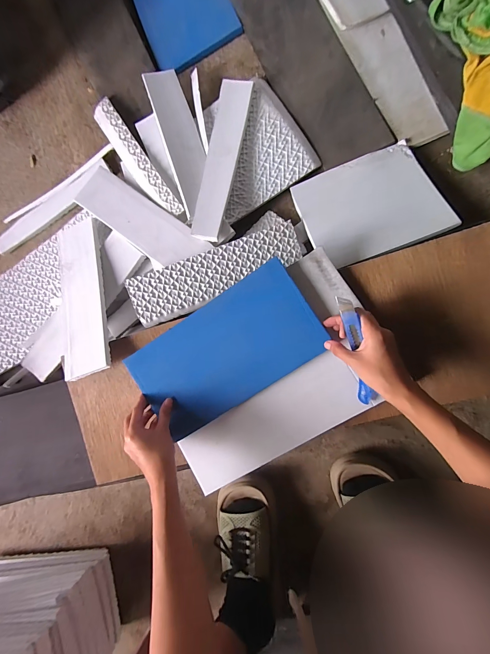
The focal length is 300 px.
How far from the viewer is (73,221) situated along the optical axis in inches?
23.03

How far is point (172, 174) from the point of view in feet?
1.709

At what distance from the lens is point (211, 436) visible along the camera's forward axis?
464mm

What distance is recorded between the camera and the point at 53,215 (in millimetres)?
601

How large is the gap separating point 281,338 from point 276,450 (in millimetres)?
169

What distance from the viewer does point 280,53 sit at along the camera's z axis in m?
0.521

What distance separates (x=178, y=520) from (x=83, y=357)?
288 mm

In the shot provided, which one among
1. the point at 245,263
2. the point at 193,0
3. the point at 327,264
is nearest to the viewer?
the point at 327,264

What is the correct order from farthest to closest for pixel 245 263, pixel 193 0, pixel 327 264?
pixel 193 0 → pixel 245 263 → pixel 327 264

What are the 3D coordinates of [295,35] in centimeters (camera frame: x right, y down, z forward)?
(8.8, -50.2, 51.7)

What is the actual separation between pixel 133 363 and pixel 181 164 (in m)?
0.343

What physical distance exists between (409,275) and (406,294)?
0.027 m

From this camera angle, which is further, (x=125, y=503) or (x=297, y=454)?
(x=125, y=503)

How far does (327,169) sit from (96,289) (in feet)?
1.444

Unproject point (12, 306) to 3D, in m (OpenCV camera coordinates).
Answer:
(-0.460, -0.040, 0.591)

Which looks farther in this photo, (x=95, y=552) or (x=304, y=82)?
(x=95, y=552)

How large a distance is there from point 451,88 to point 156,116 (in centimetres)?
46.7

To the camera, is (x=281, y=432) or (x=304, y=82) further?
(x=304, y=82)

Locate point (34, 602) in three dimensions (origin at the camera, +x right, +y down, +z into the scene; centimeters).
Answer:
(-33.4, 43.6, 47.4)

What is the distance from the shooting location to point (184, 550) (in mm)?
336

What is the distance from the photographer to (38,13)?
0.602 m

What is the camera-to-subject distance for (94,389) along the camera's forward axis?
1.646ft

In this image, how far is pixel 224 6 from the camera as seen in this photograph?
0.540 m
